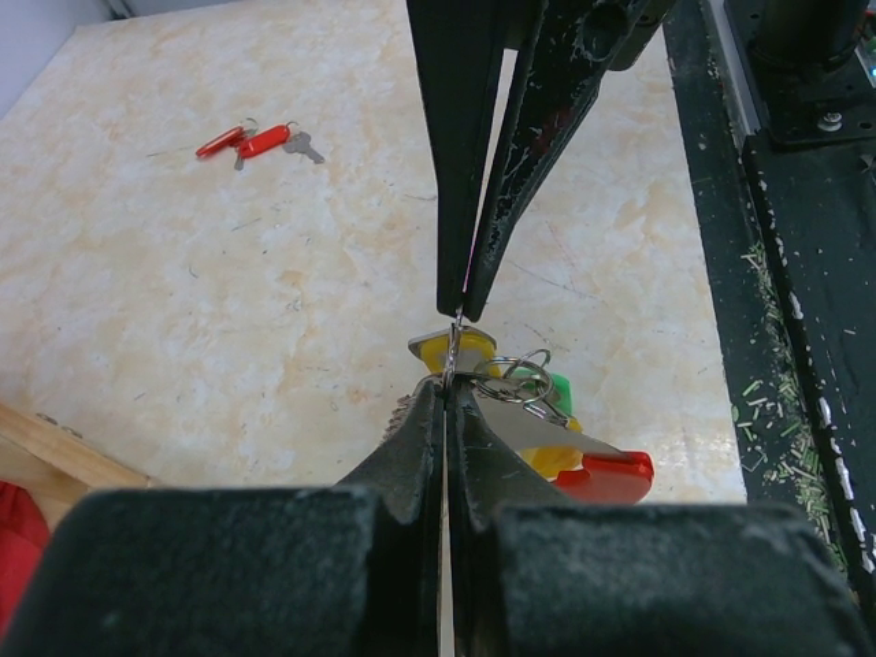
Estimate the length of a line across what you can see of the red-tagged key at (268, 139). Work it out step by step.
True size ~ 5.0 cm
Endpoints: (238, 153), (289, 130)
Apparent size = sqrt((289 - 238)**2 + (153 - 130)**2) = 56 px
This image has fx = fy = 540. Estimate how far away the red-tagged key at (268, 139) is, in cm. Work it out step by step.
Distance = focal length * true size / apparent size = 540 * 5.0 / 56 = 48.2 cm
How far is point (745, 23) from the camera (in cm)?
42.1
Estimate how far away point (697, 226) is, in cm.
34.0
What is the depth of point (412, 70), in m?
0.492
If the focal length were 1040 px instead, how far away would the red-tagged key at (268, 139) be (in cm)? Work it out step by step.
Distance = focal length * true size / apparent size = 1040 * 5.0 / 56 = 92.9 cm
